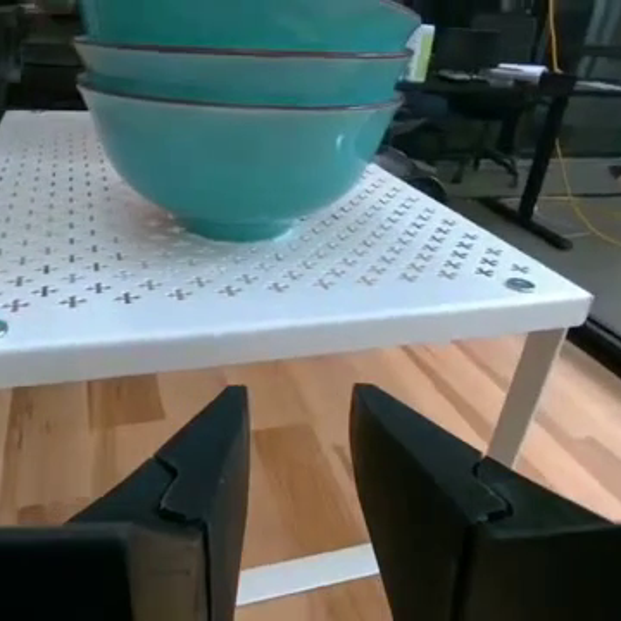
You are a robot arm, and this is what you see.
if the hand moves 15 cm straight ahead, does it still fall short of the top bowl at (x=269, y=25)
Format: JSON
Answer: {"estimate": false}
